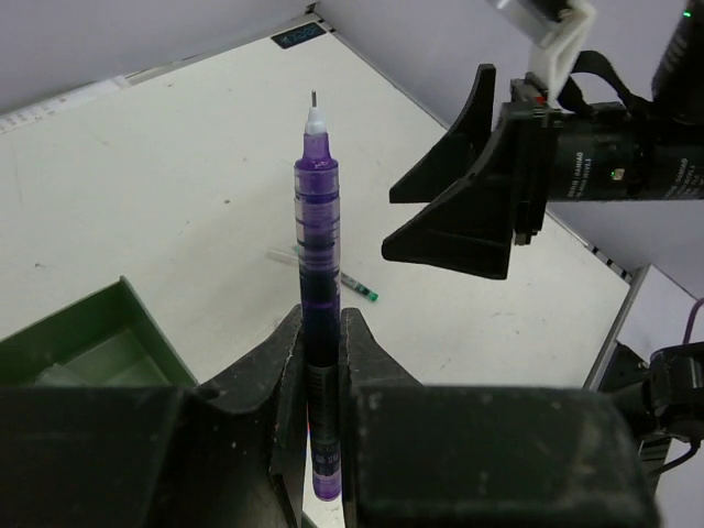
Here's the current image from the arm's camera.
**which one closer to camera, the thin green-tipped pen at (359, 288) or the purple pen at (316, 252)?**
The purple pen

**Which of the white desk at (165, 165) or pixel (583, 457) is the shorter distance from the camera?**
Pixel (583, 457)

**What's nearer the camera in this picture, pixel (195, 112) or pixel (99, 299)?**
Pixel (99, 299)

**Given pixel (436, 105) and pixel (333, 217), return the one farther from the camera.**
Pixel (436, 105)

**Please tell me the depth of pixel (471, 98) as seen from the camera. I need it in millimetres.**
Roughly 314 mm

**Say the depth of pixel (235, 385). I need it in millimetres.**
Roughly 80 mm

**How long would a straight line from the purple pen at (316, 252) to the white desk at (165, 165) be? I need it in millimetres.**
Roughly 496 mm

